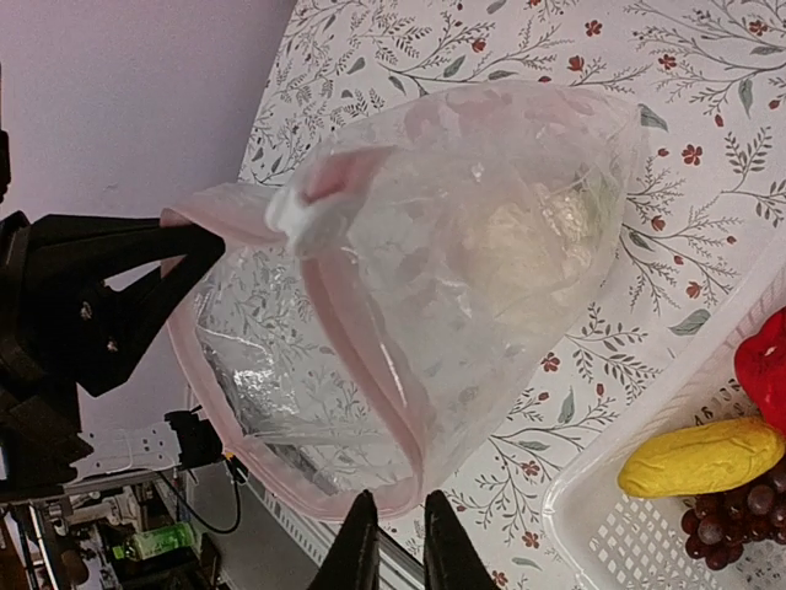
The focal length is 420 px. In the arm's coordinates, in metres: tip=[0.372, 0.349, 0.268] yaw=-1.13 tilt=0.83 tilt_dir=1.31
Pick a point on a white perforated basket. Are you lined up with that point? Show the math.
White perforated basket: pixel (623, 541)
Spot straight below the gripper: (613, 370)
Offset right in the image ≈ 0.029 m
Offset up in the image ≈ -0.109 m
Image right, in the arm's axes = (cos(yaw), sin(yaw)) = (cos(-1.13), sin(-1.13)) = (0.427, -0.904)
Image up, in the arm's axes = (-sin(yaw), cos(yaw)) = (0.904, 0.427)
Move = offset right · image right + offset up · image up = 0.029 · (0.427, -0.904) + (-0.109) · (0.904, 0.427) = (-0.086, -0.073) m
Target = tip + move = (0.372, 0.349) + (-0.086, -0.073) = (0.286, 0.276) m
Distance to move = √((-0.086)² + (-0.073)²) = 0.113 m
Lined up (within 0.02 m)? 0.113 ≥ 0.02, so no
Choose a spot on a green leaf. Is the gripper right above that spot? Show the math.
Green leaf: pixel (685, 325)
Spot straight below the gripper: (613, 370)
Offset right in the image ≈ 0.058 m
Offset up in the image ≈ 0.034 m
Image right, in the arm's axes = (cos(yaw), sin(yaw)) = (cos(-1.13), sin(-1.13)) = (0.427, -0.904)
Image up, in the arm's axes = (-sin(yaw), cos(yaw)) = (0.904, 0.427)
Move = offset right · image right + offset up · image up = 0.058 · (0.427, -0.904) + 0.034 · (0.904, 0.427) = (0.056, -0.038) m
Target = tip + move = (0.372, 0.349) + (0.056, -0.038) = (0.428, 0.311) m
Distance to move = √(0.056² + (-0.038)²) = 0.068 m
Lined up (within 0.02 m)? 0.068 ≥ 0.02, so no
